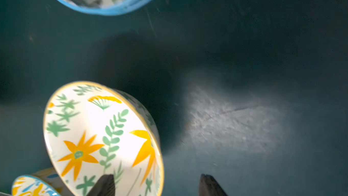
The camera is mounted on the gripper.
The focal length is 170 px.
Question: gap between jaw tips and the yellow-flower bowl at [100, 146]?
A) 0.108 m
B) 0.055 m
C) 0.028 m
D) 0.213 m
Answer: A

